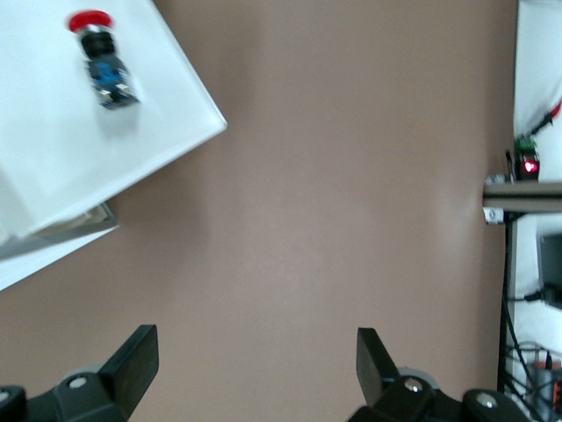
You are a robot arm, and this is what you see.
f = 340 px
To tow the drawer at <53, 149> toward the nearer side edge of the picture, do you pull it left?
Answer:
Yes
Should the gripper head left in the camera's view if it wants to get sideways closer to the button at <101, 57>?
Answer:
Yes
